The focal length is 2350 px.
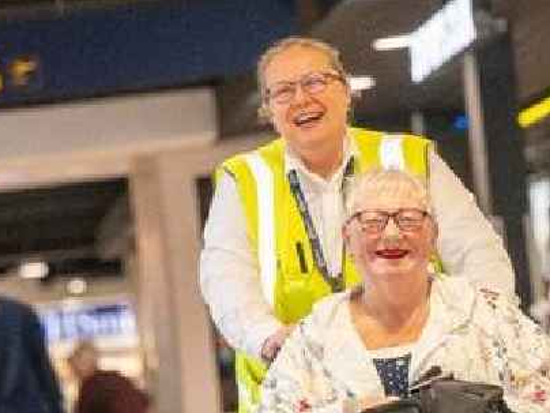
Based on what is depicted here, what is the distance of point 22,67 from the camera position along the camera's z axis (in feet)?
39.5

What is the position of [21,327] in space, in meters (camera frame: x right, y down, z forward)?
(-1.07, 0.51, 9.86)

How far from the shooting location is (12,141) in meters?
14.2

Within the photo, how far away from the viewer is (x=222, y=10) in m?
12.3

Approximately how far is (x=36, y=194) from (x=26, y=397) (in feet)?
50.6

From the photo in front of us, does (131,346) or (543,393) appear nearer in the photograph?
(543,393)

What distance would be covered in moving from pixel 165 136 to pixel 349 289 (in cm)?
990

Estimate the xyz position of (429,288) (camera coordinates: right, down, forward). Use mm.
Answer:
(287, 152, 4370)

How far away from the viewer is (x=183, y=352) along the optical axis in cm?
1630

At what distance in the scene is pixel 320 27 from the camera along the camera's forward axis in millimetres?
12795

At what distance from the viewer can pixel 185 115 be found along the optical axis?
14554 mm

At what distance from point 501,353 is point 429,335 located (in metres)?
0.14

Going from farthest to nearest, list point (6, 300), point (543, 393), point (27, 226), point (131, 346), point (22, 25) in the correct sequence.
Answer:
point (131, 346)
point (27, 226)
point (22, 25)
point (6, 300)
point (543, 393)

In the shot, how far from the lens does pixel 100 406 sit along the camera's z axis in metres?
16.2

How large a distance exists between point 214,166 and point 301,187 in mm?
11213

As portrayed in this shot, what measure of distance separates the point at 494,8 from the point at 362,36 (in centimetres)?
88

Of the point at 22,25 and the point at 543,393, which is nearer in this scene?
the point at 543,393

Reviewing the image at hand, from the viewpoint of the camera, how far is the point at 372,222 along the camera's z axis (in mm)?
4221

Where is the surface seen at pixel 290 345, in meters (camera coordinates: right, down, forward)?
(0.03, 0.26, 4.34)

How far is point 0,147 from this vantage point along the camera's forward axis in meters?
14.2

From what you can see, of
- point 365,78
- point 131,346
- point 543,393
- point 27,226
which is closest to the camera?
point 543,393

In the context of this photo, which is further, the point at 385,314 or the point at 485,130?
the point at 485,130

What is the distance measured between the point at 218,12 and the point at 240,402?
7528mm
